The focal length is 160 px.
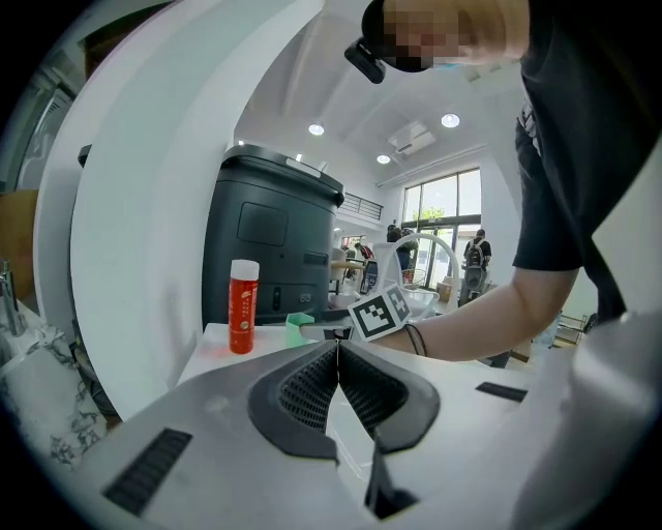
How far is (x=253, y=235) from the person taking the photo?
1.539 feet

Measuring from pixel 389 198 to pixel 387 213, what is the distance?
694mm

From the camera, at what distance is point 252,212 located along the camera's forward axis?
455mm

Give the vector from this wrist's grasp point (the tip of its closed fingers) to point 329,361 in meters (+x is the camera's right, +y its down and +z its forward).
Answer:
(-0.010, 0.009, -0.019)

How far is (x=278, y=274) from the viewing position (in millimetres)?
535

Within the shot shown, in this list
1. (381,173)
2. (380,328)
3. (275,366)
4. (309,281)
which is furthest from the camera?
(381,173)

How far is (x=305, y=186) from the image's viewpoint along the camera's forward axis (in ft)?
1.726

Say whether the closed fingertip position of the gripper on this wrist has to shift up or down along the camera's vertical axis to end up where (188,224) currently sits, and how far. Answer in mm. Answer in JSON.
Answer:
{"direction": "up", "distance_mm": 136}

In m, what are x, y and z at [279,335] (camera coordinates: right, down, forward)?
(-0.152, 0.205, 0.411)

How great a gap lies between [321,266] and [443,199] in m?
5.596

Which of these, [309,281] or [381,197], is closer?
[309,281]

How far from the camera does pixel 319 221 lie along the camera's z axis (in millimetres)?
606

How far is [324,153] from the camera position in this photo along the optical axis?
4920mm

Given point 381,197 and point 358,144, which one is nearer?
point 358,144

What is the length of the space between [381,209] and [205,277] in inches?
276.70

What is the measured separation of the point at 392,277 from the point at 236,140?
6.320 m

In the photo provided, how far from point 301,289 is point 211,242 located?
35.4 centimetres

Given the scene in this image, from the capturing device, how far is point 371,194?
607.2 centimetres

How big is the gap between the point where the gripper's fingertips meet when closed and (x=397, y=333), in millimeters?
127

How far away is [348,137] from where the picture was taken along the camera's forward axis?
4.532m

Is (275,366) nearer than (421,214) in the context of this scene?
Yes

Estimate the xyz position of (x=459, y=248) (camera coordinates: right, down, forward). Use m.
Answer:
(3.783, -0.462, 3.912)

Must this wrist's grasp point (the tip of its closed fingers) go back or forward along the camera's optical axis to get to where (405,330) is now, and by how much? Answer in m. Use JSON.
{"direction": "forward", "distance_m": 0.087}

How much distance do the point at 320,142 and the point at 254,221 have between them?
233.74 inches

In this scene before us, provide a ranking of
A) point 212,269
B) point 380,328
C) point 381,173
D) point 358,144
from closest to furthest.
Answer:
point 380,328 → point 212,269 → point 358,144 → point 381,173

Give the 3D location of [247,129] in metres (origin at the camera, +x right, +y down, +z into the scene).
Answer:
(-2.819, -4.456, 3.832)

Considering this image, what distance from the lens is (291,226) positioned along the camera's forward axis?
53.8cm
